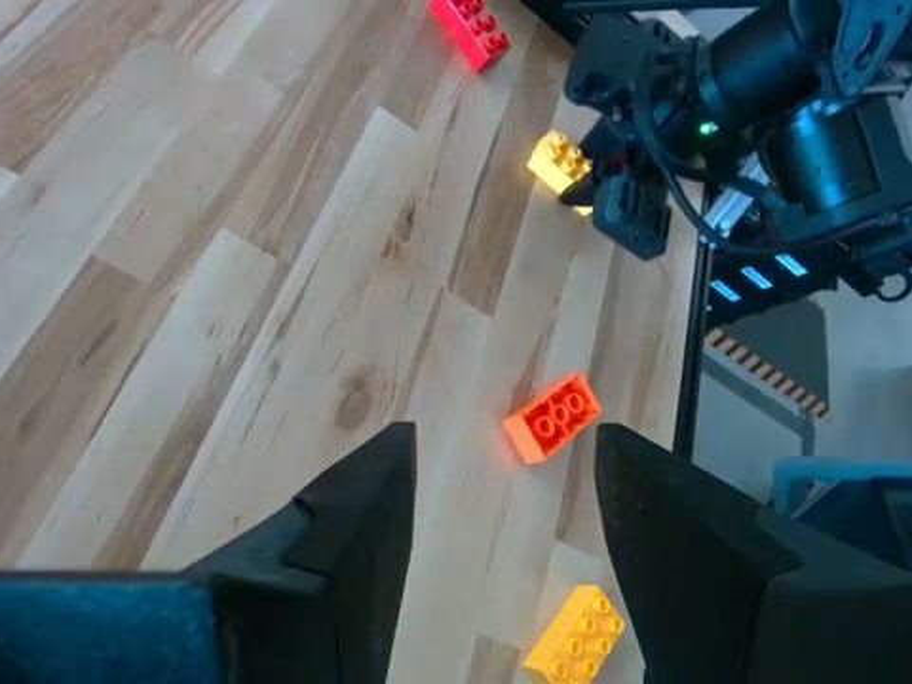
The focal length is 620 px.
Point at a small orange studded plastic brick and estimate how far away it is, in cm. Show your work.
Position in the image: (542, 426)
Opposite edges: (538, 397), (569, 440)
Apparent size = √((569 - 538)² + (440 - 397)²) = 53 px
Real size ≈ 3.4 cm
Depth = focal length × real size / apparent size = 620 × 3.4 / 53 = 39.8 cm
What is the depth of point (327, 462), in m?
0.332
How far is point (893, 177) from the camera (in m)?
0.334
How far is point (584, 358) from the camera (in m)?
0.454
